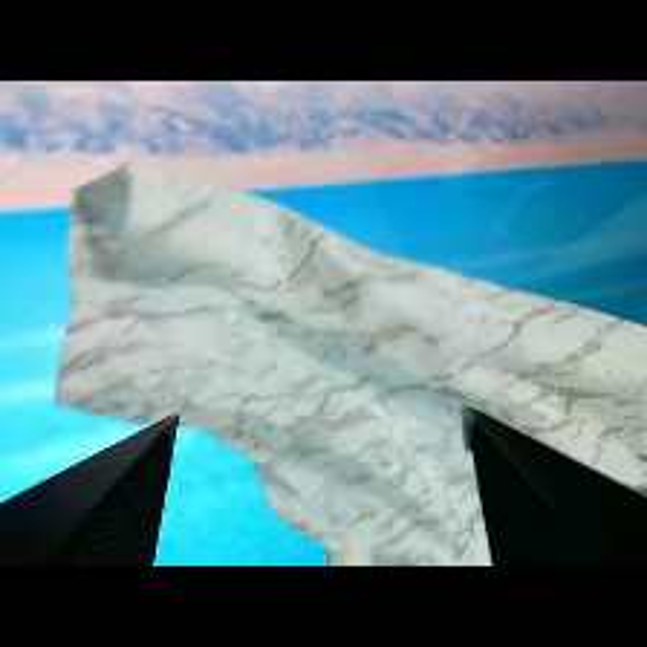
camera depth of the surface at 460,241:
58.0 centimetres
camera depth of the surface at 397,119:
59.6 centimetres
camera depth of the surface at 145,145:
50.9 centimetres
